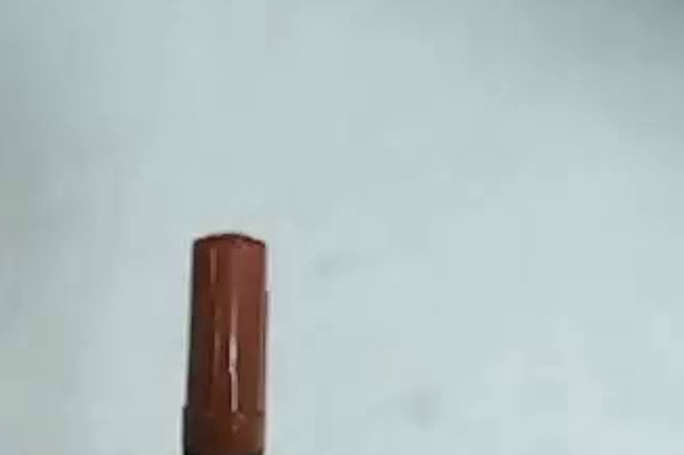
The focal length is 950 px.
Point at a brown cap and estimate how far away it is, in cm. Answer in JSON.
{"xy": [228, 287], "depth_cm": 12.9}
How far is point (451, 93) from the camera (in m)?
0.285
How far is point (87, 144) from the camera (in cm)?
26.9
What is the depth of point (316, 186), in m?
0.279
